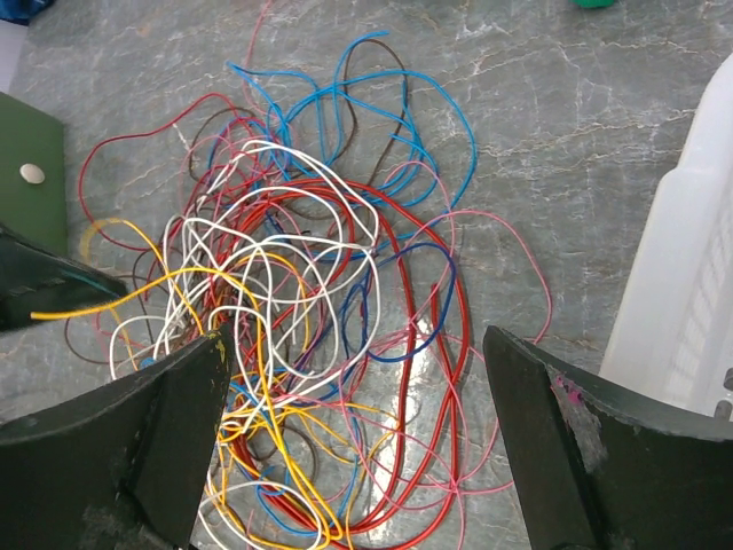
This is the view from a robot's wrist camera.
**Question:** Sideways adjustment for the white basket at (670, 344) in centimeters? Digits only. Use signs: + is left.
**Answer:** -9.7

